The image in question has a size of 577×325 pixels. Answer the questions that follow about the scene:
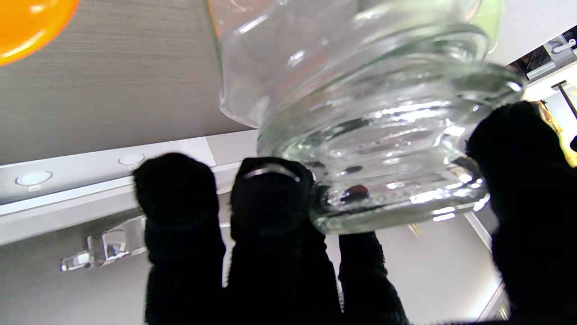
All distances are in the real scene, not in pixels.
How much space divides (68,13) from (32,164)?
0.301 m

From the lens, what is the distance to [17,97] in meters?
0.203

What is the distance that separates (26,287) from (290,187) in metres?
0.345

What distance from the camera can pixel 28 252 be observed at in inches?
10.04

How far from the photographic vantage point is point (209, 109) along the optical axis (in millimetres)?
336

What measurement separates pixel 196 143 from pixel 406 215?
37.5 centimetres

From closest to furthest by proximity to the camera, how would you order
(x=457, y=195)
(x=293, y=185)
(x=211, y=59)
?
(x=293, y=185) → (x=457, y=195) → (x=211, y=59)

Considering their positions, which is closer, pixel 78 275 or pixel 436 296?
pixel 78 275

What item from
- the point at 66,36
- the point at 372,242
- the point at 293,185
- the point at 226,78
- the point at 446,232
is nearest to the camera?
the point at 293,185

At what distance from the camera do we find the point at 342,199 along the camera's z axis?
0.317 ft

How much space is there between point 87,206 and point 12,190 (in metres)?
0.078

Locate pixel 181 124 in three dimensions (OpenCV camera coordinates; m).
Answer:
(-0.160, -0.050, 0.350)

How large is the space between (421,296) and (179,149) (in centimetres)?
49.3

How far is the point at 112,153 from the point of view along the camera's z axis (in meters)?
0.338

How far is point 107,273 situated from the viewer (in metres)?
0.275

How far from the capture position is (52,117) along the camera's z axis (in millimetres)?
241

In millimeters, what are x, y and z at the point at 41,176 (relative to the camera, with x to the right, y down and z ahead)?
(-306, 20, 293)

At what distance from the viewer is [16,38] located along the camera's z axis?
0.105m

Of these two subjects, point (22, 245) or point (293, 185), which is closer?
point (293, 185)

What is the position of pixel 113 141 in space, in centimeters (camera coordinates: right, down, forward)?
(-24.0, -2.5, 32.4)

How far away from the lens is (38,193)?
285mm

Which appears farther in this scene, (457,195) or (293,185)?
(457,195)

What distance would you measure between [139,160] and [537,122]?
0.401 m
